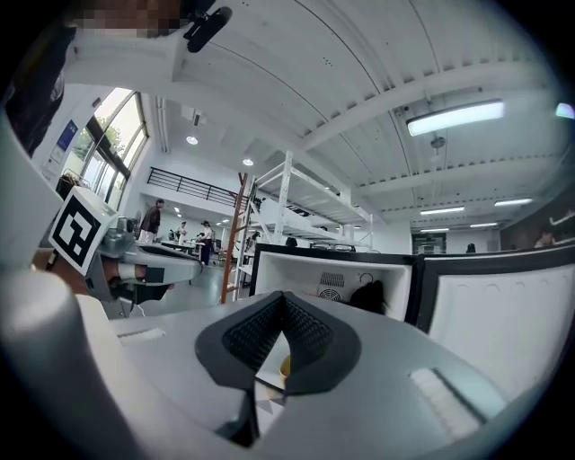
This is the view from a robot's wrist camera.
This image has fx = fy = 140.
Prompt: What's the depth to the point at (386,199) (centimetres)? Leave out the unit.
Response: 314.0

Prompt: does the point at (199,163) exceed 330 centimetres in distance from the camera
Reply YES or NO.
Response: YES.

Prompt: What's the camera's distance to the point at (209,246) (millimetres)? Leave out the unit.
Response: 3984

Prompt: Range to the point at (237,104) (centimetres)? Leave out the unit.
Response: 123.3

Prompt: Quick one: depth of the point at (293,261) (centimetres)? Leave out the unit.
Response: 53.5

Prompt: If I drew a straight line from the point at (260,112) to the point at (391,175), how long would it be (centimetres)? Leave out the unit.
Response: 262.9

